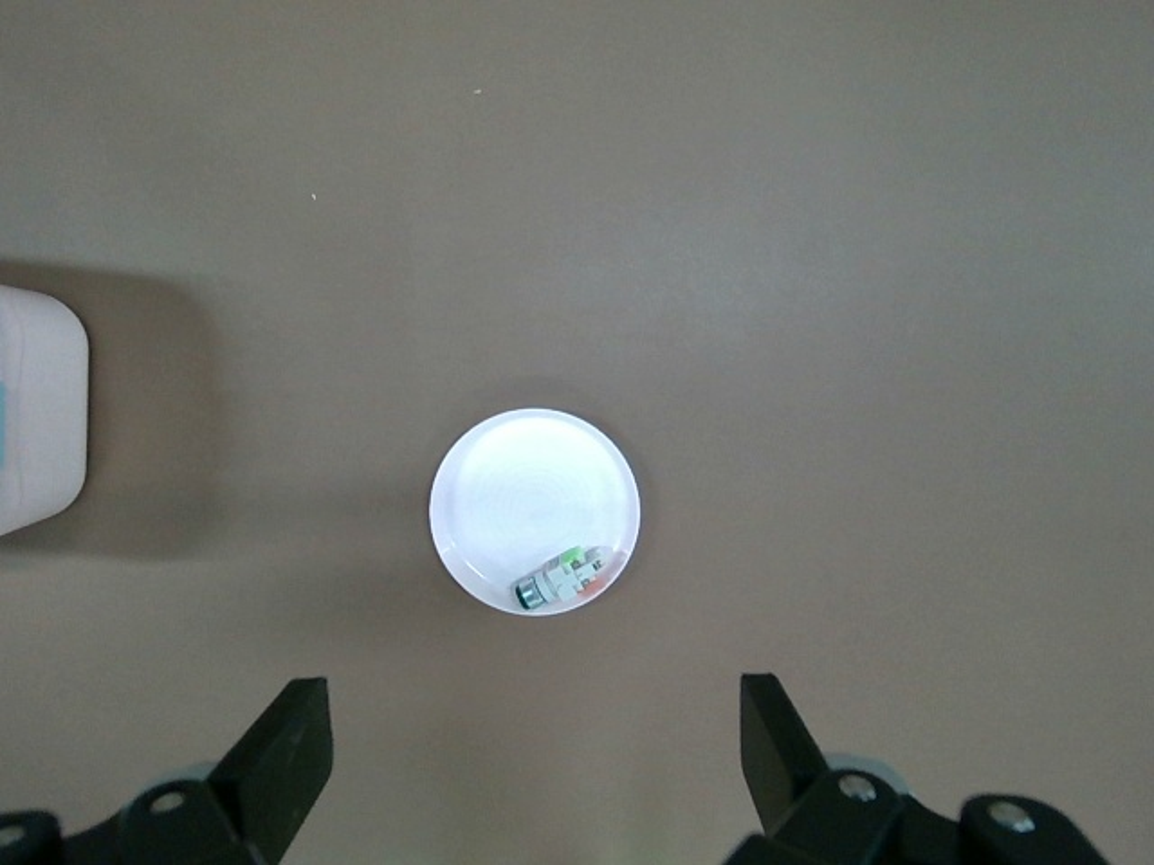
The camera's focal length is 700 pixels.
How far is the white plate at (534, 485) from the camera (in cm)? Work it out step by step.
True span ≈ 18.4 cm
Edge pixels: (430, 512), (639, 512)
Span in pixels = 639 − 430 = 209 px
Distance from the camera = focal length × true span ÷ span in pixels = 700 × 18.4 ÷ 209 = 61.6 cm
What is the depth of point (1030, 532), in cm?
63.1
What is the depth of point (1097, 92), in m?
0.594
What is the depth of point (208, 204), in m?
0.600
